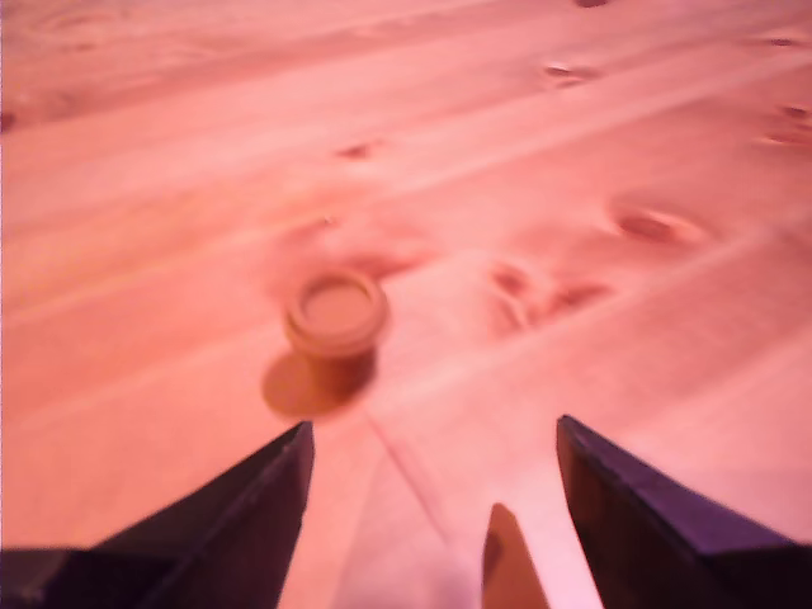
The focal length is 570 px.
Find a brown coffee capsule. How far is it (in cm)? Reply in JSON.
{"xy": [336, 316], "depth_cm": 16.0}
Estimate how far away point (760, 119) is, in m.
0.30
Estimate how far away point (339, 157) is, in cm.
27.5
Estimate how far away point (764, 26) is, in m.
0.40
